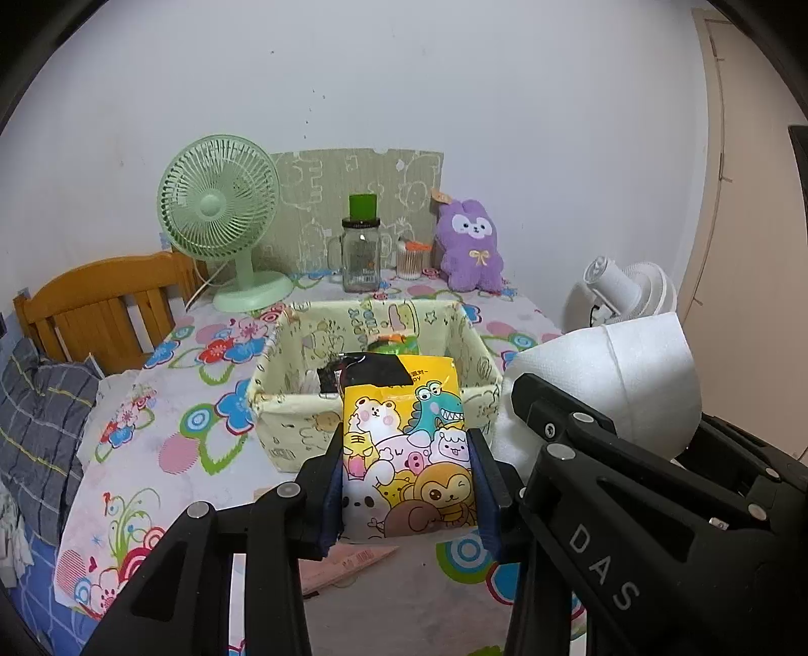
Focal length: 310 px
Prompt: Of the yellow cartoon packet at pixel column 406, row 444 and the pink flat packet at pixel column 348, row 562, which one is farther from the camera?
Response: The pink flat packet.

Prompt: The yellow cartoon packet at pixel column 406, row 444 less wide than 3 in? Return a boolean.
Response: True

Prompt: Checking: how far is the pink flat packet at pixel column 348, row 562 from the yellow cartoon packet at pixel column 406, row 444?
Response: Approx. 156 mm.

